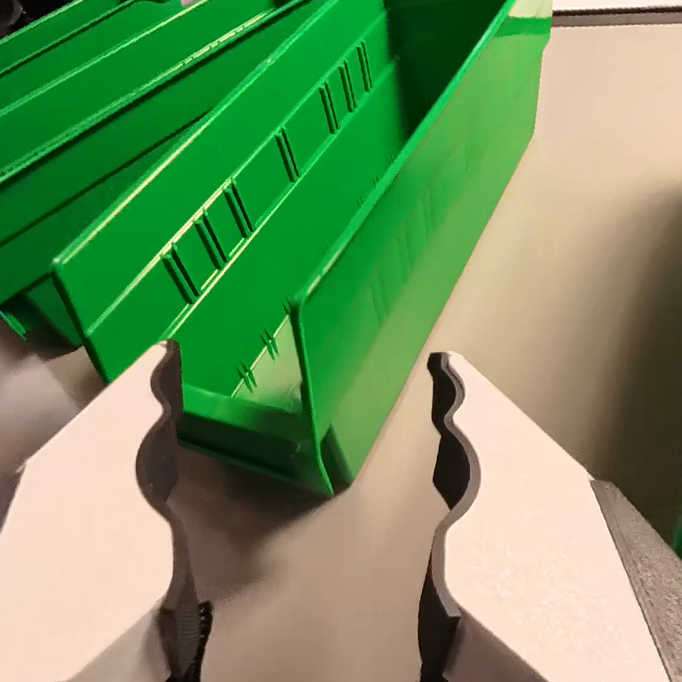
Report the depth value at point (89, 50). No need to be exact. Looks like 0.44 m.
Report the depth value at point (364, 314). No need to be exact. Looks like 0.19 m.
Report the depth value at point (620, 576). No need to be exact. Looks like 0.07 m.
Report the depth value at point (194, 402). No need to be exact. Looks like 0.20 m.
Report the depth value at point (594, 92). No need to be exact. Looks like 0.39 m.
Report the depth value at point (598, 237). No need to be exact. Looks like 0.29 m.
